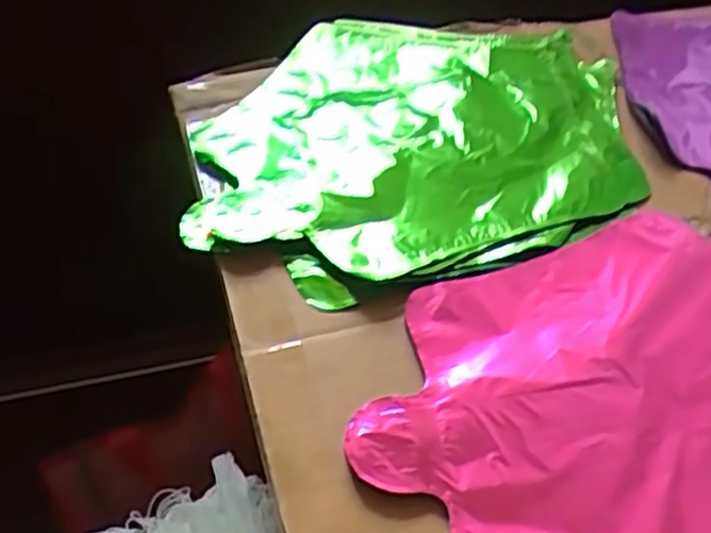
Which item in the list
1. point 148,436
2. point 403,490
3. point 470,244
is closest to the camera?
point 403,490

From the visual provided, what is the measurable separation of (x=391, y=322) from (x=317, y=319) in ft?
0.12

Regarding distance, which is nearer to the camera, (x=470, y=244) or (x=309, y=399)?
(x=309, y=399)

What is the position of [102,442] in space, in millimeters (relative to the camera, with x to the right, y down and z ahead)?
(-245, 170, 739)

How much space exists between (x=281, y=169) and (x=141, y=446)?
40.4cm

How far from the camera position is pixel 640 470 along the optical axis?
12.22 inches

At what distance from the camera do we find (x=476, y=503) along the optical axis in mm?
298

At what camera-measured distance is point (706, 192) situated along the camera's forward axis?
444mm

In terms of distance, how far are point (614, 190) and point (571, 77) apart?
0.13m

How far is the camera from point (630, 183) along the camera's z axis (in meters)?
0.45

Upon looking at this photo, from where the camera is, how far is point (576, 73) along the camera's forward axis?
53.2cm

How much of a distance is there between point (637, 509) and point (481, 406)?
73mm

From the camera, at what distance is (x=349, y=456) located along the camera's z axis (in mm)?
309

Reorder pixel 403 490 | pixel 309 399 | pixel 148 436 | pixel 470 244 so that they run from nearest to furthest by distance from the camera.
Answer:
1. pixel 403 490
2. pixel 309 399
3. pixel 470 244
4. pixel 148 436

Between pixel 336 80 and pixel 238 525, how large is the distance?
30.8 cm

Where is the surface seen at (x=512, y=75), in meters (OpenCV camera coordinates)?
(0.111, -0.135, 0.535)

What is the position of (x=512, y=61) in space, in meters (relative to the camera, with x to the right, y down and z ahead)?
(0.113, -0.148, 0.546)

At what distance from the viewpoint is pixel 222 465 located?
1.844 feet

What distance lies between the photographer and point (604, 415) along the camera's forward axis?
0.33 m

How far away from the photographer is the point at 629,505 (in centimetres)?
30.0

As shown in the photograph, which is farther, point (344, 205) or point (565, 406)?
point (344, 205)

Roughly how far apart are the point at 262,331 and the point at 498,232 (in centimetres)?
13.8

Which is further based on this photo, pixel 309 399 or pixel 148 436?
pixel 148 436
